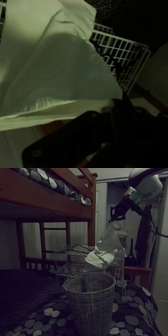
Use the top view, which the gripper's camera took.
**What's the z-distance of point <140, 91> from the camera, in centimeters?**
Approximately 160.3 cm.

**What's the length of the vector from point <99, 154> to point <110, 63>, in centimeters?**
Approximately 45.8 cm.

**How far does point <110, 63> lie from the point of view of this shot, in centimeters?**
Approximately 52.9 cm.

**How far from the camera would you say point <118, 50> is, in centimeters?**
Approximately 51.0 cm.

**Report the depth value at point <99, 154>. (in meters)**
Approximately 0.088 m.

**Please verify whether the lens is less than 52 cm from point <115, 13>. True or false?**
False.

